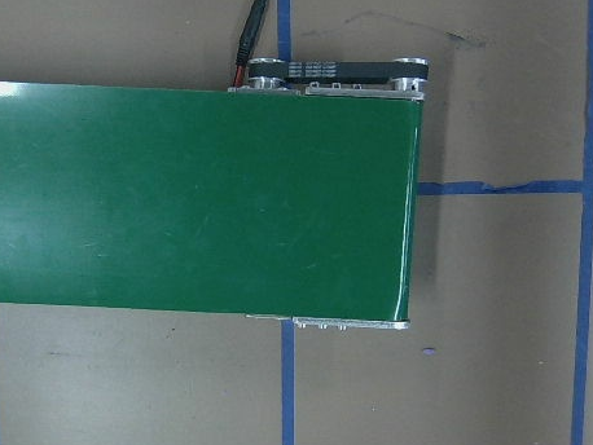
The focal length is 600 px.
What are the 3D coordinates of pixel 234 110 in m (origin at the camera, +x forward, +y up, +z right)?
(0.397, 0.074, -0.041)

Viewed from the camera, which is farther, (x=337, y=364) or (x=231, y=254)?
(x=337, y=364)

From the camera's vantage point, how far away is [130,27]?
1.496 feet

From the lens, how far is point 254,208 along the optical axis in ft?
1.316

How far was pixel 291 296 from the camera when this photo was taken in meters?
0.402

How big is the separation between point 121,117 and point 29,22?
0.133m

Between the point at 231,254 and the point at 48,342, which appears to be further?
the point at 48,342

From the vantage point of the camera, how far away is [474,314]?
0.485 m

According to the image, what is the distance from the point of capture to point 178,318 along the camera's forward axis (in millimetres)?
473

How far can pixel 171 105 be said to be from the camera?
1.295 ft

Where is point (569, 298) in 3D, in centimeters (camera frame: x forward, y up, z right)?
(48.7, -6.1, 21.8)

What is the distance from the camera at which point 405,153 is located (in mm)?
404

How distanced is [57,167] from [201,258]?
0.371 ft

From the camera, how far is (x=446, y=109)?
47.3 cm

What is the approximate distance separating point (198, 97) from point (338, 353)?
0.229 m

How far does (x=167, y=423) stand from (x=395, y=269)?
0.229 metres

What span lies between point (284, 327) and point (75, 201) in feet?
0.619

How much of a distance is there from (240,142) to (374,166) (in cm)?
9.1

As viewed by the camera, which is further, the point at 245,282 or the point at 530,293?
the point at 530,293

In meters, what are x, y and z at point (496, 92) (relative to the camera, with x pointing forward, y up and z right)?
(0.474, 0.100, 0.153)

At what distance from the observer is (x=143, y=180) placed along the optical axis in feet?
1.303
